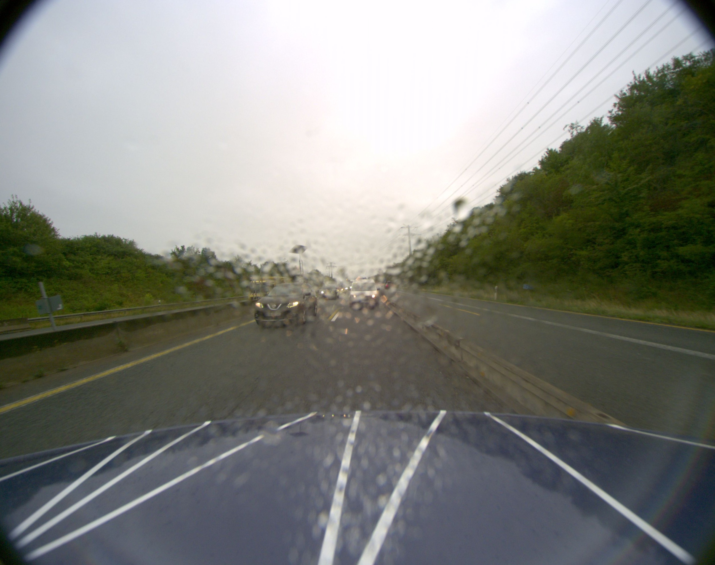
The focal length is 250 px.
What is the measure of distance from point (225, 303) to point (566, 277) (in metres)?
43.1

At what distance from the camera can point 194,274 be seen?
157ft

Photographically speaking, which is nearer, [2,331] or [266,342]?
[266,342]

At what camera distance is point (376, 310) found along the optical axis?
49.8ft

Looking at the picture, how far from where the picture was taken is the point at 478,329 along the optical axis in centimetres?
849

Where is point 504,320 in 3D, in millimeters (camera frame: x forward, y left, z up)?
(9895, -5745, -1404)

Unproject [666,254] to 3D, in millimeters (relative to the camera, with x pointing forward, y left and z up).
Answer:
(10826, -13275, 1327)

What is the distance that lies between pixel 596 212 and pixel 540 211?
943 centimetres

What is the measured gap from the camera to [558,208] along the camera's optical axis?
70.9ft

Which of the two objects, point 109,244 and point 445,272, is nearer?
point 445,272

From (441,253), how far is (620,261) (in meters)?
31.8

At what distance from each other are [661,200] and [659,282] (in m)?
4.77

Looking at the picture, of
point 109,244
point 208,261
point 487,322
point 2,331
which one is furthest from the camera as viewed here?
point 208,261

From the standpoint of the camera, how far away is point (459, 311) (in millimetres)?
13345

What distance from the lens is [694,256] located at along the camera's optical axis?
9.28 m

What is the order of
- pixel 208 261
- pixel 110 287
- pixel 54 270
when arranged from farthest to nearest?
1. pixel 208 261
2. pixel 110 287
3. pixel 54 270

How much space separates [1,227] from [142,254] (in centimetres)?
1917

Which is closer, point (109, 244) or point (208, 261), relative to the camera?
point (109, 244)

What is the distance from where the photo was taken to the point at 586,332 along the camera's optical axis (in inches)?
294

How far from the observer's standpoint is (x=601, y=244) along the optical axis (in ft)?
43.3

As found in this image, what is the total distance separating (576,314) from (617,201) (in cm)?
646

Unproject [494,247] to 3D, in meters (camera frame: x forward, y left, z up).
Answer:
(22.89, -12.32, 3.48)

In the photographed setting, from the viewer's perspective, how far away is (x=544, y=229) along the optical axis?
854 inches
